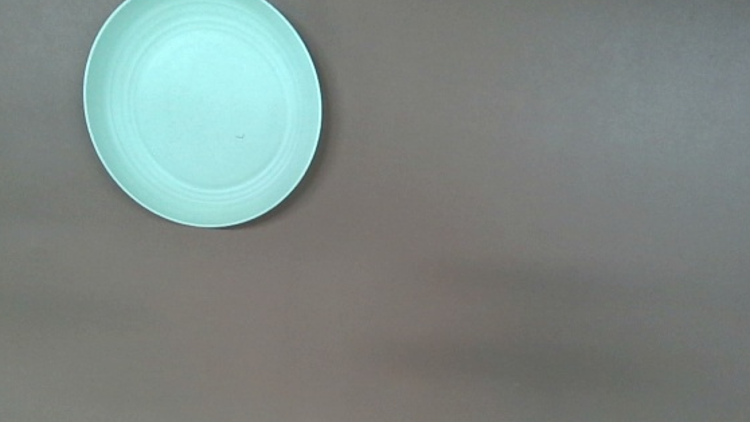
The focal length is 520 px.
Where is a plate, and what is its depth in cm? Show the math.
Location: (204, 105)
Edges: (113, 13), (290, 190)
Apparent size = sqrt((290 - 113)^2 + (190 - 13)^2) = 250 px
Real size: about 22.5 cm
Depth = focal length * real size / apparent size = 520 * 22.5 / 250 = 46.8 cm
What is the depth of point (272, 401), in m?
0.597
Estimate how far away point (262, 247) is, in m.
0.550
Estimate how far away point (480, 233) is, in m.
0.545
